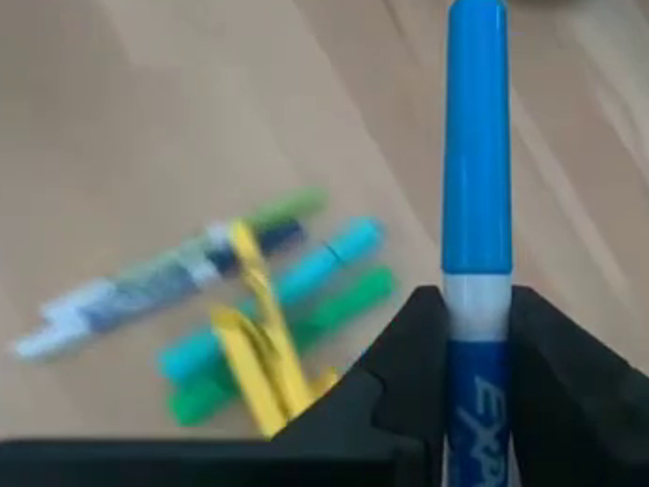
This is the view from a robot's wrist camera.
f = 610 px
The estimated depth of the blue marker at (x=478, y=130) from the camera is 0.099 m.
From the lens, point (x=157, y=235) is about 0.313 m away.
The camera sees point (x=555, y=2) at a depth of 0.352 m.
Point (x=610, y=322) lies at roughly 0.330 m from the camera.
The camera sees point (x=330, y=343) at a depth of 0.312 m.
